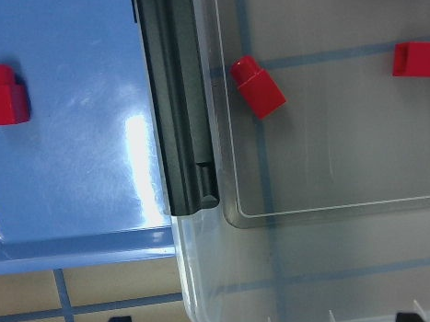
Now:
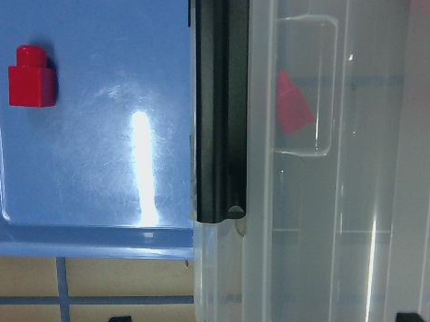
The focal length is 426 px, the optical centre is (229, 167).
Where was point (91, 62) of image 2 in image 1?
[59, 73]
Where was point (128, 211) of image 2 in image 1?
[117, 215]
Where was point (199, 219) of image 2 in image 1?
[173, 213]
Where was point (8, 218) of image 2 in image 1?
[1, 238]
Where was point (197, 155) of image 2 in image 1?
[162, 151]
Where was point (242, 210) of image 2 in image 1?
[215, 198]
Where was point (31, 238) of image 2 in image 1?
[26, 254]
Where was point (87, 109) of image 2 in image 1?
[62, 120]
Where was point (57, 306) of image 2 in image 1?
[62, 318]
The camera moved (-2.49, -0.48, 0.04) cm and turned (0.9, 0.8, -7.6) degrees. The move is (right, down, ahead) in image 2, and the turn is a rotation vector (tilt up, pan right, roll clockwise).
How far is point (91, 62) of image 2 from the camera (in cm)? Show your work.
Same point in image 1: (59, 73)
Lens distortion: small
Without the rotation = (59, 73) rotated by (-0.9, -0.8, 7.6) degrees = (66, 57)
Parallax in x = 66 − 91 = -25 px
Pixels from centre = 66 − 229 = -163 px
Depth = (focal length × move right − pixels from centre × move ahead) / parallax = (426 × (-2.49) − (-163) × 0.04) / (-25) = (-1060.74 − (-6.52)) / (-25) = -1054.22 / (-25) = 42.2 cm
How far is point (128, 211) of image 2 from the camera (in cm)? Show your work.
Same point in image 1: (117, 215)
Lens distortion: small
Without the rotation = (117, 215) rotated by (-0.9, -0.8, 7.6) degrees = (105, 206)
Parallax in x = 105 − 128 = -23 px
Pixels from centre = 105 − 229 = -124 px
Depth = (focal length × move right − pixels from centre × move ahead) / parallax = (426 × (-2.49) − (-124) × 0.04) / (-23) = (-1060.74 − (-4.96)) / (-23) = -1055.78 / (-23) = 45.9 cm
